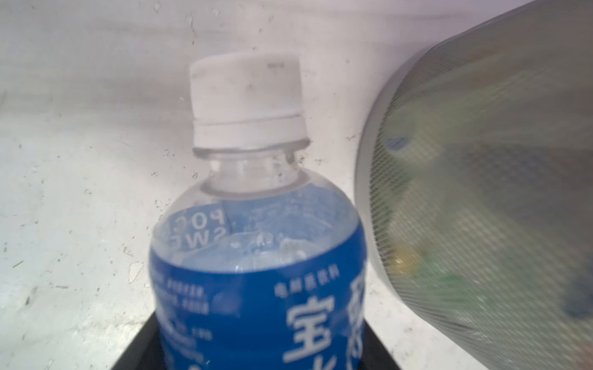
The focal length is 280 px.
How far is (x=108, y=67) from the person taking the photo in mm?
138

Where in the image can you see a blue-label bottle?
(254, 291)

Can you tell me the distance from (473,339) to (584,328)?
0.071 meters

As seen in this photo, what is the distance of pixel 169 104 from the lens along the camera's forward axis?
0.154 metres

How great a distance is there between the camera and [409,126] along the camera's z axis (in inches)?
7.02

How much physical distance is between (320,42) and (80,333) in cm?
22.0

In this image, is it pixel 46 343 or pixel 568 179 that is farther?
pixel 46 343

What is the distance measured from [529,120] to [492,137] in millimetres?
15

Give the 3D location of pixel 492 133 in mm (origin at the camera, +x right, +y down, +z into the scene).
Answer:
(82, -22, 134)

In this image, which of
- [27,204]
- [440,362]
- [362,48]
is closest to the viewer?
[27,204]

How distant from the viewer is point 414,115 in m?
0.176

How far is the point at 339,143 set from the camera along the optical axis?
0.675 feet

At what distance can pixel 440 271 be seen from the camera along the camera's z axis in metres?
0.173

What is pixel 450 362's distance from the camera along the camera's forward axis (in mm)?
279

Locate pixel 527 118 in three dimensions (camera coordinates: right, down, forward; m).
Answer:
(0.088, -0.025, 0.121)

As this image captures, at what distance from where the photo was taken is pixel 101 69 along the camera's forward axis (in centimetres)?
13.7

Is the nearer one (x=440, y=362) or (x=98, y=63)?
(x=98, y=63)

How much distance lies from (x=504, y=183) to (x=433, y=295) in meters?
0.086
